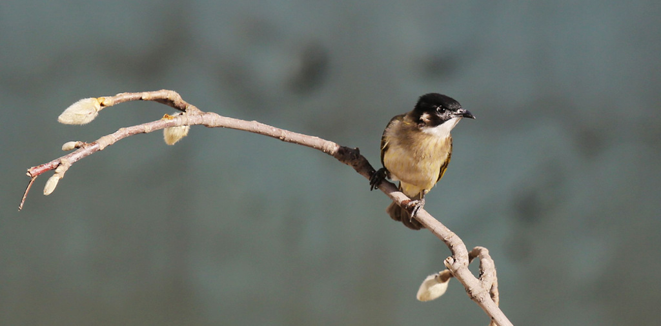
the bud on branch tip located at [81, 112] aperture needed (cm): 1.8
length (the bud on branch tip located at [81, 112]) (cm): 4.0
